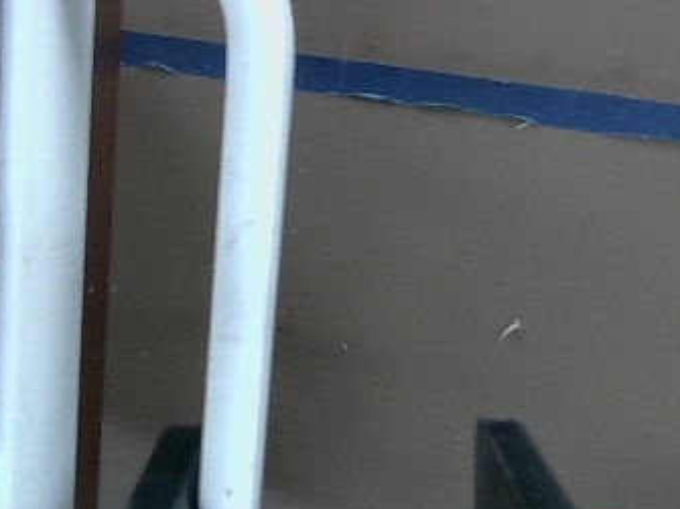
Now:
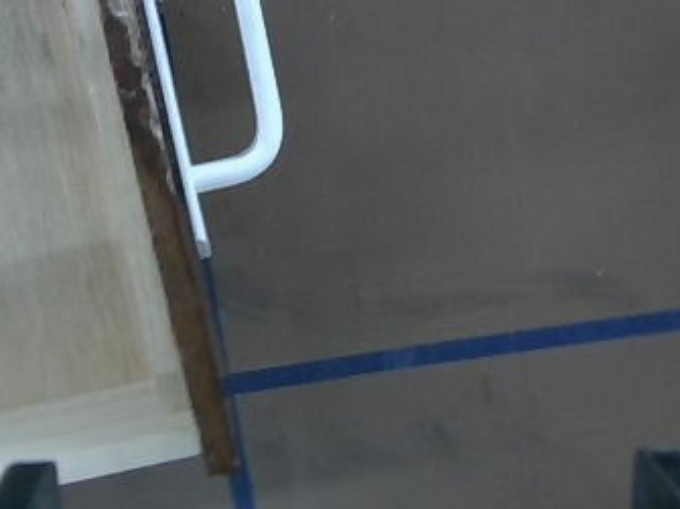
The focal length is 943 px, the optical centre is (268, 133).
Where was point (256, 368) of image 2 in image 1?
out of view
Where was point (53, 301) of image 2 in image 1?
out of view
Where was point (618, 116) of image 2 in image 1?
out of view
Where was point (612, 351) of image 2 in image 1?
out of view
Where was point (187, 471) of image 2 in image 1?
out of view
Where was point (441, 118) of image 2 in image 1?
out of view
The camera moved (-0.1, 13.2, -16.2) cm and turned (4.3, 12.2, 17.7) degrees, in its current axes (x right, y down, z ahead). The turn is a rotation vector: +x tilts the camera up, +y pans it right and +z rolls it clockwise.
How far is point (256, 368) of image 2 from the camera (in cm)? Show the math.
In image 1: out of view, so can't triangulate
Depth by eye ≈ 43.0 cm
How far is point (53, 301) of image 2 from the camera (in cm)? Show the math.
In image 1: out of view, so can't triangulate
Depth by eye ≈ 31.8 cm
